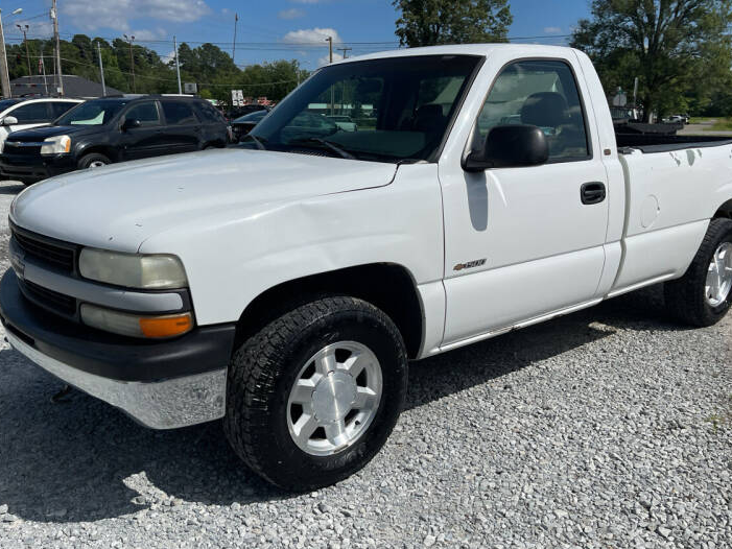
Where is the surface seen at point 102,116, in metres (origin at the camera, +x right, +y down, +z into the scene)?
(-4.61, -2.77, 12.05)

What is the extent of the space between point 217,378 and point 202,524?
664mm

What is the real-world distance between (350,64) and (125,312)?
229 cm

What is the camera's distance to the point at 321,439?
2979 mm

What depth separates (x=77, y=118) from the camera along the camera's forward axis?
12.3m

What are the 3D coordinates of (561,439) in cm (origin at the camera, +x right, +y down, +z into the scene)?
(99, 84, 344)

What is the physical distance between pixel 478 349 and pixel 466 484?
1.77 meters

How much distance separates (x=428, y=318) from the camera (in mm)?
3146

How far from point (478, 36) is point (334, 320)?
38803 millimetres

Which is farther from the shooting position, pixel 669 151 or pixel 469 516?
pixel 669 151

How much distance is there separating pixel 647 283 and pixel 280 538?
3.02 m

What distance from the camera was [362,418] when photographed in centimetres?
306

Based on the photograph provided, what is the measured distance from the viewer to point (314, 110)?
12.8ft

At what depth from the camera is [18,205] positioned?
316 cm

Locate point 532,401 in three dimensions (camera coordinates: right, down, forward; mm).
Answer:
(946, 723, 3873)

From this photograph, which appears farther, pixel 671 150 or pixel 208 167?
pixel 671 150

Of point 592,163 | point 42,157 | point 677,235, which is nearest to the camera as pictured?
point 592,163

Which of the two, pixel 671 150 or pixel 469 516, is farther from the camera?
pixel 671 150

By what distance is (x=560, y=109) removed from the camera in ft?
12.5

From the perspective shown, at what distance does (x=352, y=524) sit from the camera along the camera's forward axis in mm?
2748

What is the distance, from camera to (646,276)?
14.5ft

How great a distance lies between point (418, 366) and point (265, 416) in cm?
190

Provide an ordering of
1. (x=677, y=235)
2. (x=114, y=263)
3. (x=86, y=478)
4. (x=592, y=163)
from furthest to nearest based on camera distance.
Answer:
(x=677, y=235)
(x=592, y=163)
(x=86, y=478)
(x=114, y=263)
